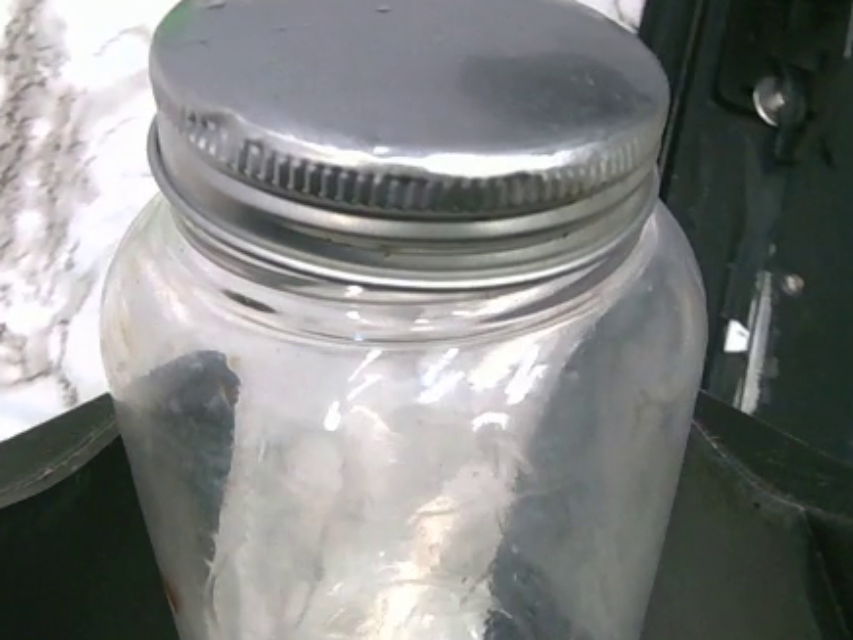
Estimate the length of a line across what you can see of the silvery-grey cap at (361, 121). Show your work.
Physical size ≈ 4.6 cm
Edges: (158, 112), (660, 135)
Size in pixels = √((660 − 158)² + (135 − 112)²) = 503 px
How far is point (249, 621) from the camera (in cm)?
8.4
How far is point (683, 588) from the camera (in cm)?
9.2
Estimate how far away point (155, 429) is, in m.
0.082
